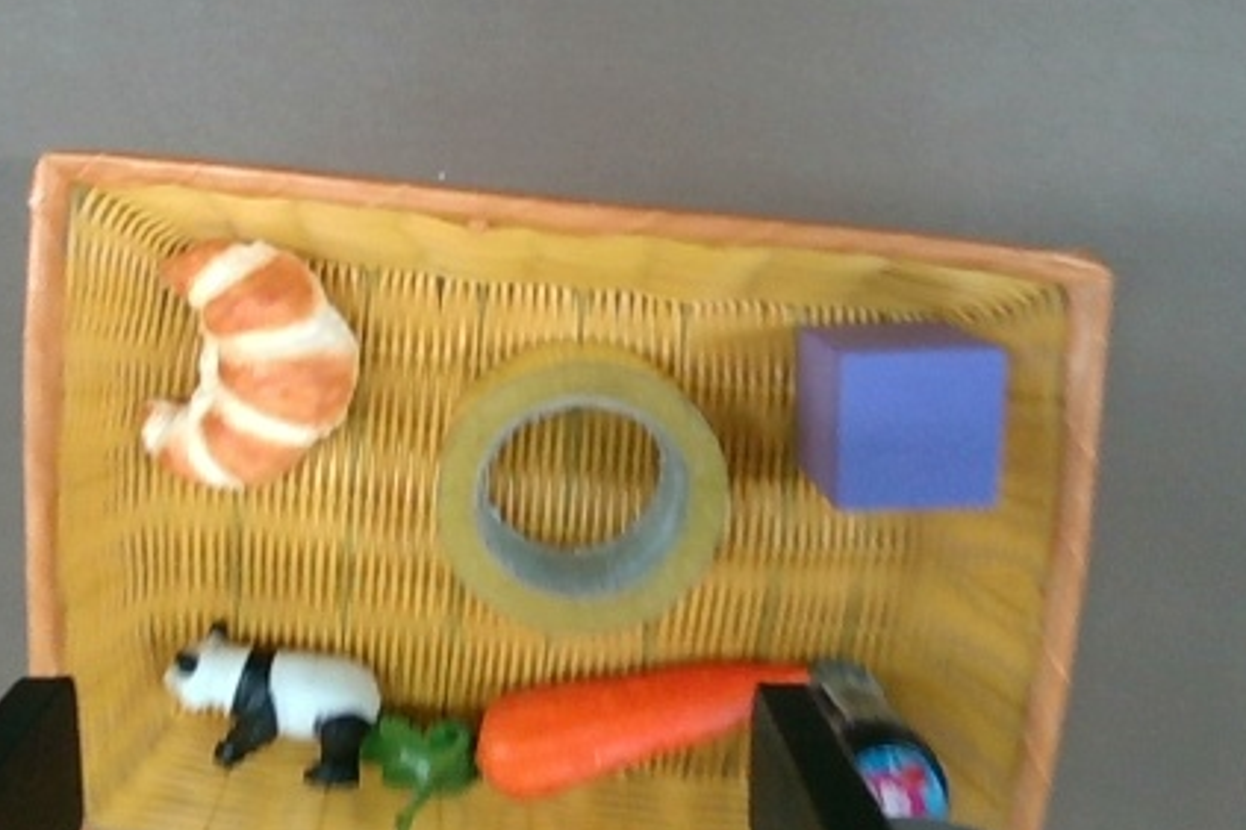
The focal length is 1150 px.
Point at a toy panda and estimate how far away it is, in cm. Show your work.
Pixel: (278, 690)
Opposite edges: (165, 680), (363, 735)
Apparent span = √((363 − 165)² + (735 − 680)²) = 205 px
True span ≈ 8.7 cm
Depth = focal length × true span ÷ apparent span = 1150 × 8.7 ÷ 205 = 48.8 cm
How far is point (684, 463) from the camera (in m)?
0.437
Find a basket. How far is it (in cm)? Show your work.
Pixel: (958, 601)
Opposite edges: (27, 506), (1080, 606)
Apparent span = √((1080 − 27)² + (606 − 506)²) = 1058 px
True span ≈ 39.8 cm
Depth = focal length × true span ÷ apparent span = 1150 × 39.8 ÷ 1058 = 43.3 cm
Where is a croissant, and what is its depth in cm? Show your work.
Pixel: (278, 372)
Opposite edges: (239, 486), (270, 244)
Apparent span = √((270 − 239)² + (486 − 244)²) = 244 px
True span ≈ 9.6 cm
Depth = focal length × true span ÷ apparent span = 1150 × 9.6 ÷ 244 = 45.2 cm
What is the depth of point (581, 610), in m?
0.449
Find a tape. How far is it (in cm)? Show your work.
Pixel: (617, 584)
Opposite edges: (440, 490), (729, 490)
Apparent span = 729 − 440 = 289 px
True span ≈ 11.1 cm
Depth = focal length × true span ÷ apparent span = 1150 × 11.1 ÷ 289 = 44.2 cm
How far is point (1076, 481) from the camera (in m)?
0.422
